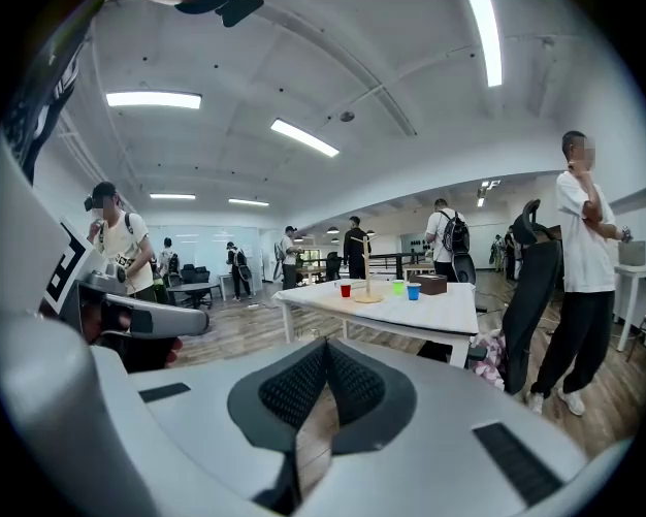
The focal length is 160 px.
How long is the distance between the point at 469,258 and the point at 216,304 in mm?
5601

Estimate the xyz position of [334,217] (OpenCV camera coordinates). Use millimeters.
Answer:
(346, -1210, 4480)

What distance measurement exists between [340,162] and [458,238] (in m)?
3.69

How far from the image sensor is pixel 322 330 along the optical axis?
2.23m

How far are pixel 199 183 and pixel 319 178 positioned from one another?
3942mm

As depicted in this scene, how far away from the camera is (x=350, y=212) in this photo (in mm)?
4058

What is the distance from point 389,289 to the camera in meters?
1.05

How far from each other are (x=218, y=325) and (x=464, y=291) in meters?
3.51

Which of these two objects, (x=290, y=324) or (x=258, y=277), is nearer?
(x=290, y=324)

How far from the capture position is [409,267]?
2.89m

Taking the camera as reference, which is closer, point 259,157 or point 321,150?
point 321,150

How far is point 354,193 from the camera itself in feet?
12.63

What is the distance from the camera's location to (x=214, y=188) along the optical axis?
179.96 inches

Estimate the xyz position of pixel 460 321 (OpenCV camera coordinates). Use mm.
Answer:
(499, 227, 430)

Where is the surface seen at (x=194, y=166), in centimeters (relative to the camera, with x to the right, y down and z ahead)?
(-377.4, -270.6, 345.6)

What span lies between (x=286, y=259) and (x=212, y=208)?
388.1 cm

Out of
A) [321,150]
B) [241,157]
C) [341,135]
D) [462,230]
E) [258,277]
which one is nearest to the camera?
[462,230]

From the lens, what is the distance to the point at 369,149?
337.0cm

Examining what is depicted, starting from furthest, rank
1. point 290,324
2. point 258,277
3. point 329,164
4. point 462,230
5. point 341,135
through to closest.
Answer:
point 258,277, point 329,164, point 341,135, point 462,230, point 290,324

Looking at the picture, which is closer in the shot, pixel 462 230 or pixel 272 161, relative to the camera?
pixel 462 230

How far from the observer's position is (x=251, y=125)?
2.62m

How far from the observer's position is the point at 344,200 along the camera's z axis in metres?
4.10

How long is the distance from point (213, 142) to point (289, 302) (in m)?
4.32
